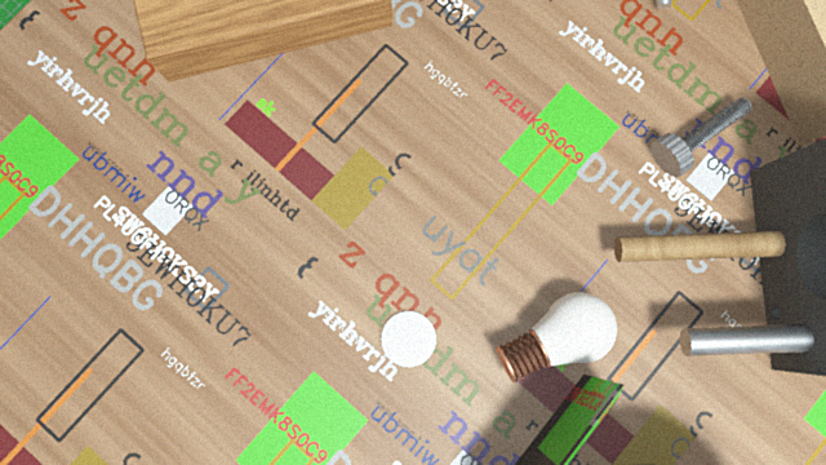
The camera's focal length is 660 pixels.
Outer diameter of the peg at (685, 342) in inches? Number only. 0.4
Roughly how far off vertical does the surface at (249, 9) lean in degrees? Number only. 90
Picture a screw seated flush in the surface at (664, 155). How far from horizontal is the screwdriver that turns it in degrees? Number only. 0
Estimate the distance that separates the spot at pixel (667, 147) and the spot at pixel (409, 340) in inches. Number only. 5.5
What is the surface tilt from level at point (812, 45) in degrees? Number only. 90
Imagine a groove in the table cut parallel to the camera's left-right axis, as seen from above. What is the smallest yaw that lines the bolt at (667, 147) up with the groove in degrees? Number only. 34
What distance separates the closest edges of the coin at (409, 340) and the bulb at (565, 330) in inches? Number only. 1.1
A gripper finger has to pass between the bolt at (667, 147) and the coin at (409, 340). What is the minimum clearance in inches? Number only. 5.0
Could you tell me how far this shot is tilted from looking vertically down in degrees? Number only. 8
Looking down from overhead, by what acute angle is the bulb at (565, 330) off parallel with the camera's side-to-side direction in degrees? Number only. 26
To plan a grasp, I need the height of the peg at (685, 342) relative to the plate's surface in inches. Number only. 1.9
